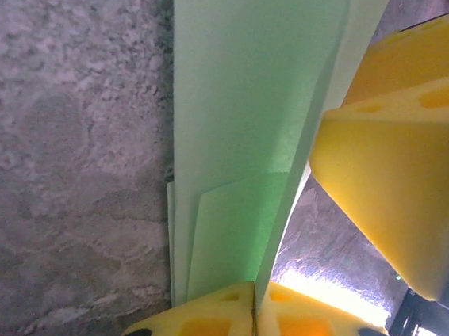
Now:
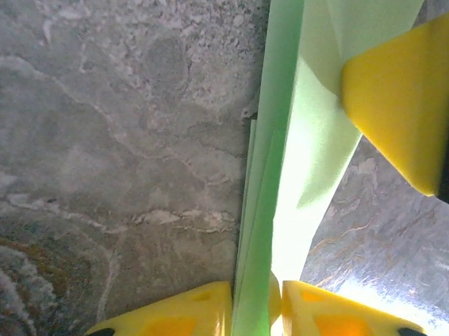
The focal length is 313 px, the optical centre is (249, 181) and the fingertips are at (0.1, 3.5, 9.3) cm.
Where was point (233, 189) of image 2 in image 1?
[158, 258]
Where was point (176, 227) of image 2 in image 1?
[85, 321]
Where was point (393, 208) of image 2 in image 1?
[332, 231]
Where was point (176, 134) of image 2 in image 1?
[77, 214]
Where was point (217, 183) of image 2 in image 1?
[138, 257]
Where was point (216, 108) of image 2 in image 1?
[131, 173]
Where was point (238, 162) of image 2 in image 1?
[162, 227]
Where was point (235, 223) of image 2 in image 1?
[162, 294]
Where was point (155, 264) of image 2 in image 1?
out of view
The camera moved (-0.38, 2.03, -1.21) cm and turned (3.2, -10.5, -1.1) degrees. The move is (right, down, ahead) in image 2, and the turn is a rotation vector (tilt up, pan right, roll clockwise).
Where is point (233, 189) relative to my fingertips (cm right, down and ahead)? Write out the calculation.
Match in image 1: (158, 258)
Lens distortion: small
With the camera's turn undone = (158, 258) rotated by (-3.2, 10.5, 1.1) degrees = (215, 273)
Parallax in y = 273 - 189 = 84 px
Pixels from centre = 273 - 181 = 92 px
Depth = (focal length · move down - pixels from centre · move ahead) / parallax = (313 · 2.03 - 92 · (-1.21)) / 84 = (635.39 - (-111.32)) / 84 = 746.71 / 84 = 8.9 cm
Right of the camera = (x - centre x) · depth / focal length = (233 - 249) · 8.9 / 313 = -0.5 cm
Down from the camera = (y - centre y) · depth / focal length = (189 - 181) · 8.9 / 313 = 0.2 cm
From the fingertips = (right, down, depth) - fingertips = (-0.5, 0.2, 8.9) - (0.1, 3.5, 9.3) = (-0.6, -3.3, -0.4) cm
If I closed now, would that point be between the fingertips? no
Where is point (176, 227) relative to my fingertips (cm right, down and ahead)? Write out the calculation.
Match in image 1: (85, 321)
Lens distortion: small
With the camera's turn undone = (85, 321) rotated by (-3.2, 10.5, 1.1) degrees = (147, 329)
Parallax in y = 329 - 227 = 102 px
Pixels from centre = 329 - 181 = 148 px
Depth = (focal length · move down - pixels from centre · move ahead) / parallax = (313 · 2.03 - 148 · (-1.21)) / 102 = (635.39 - (-179.08)) / 102 = 814.47 / 102 = 8.0 cm
Right of the camera = (x - centre x) · depth / focal length = (176 - 249) · 8.0 / 313 = -1.9 cm
Down from the camera = (y - centre y) · depth / focal length = (227 - 181) · 8.0 / 313 = 1.2 cm
From the fingertips = (right, down, depth) - fingertips = (-1.9, 1.2, 8.0) - (0.1, 3.5, 9.3) = (-2.0, -2.3, -1.3) cm
If I closed now, would that point be between the fingertips? no
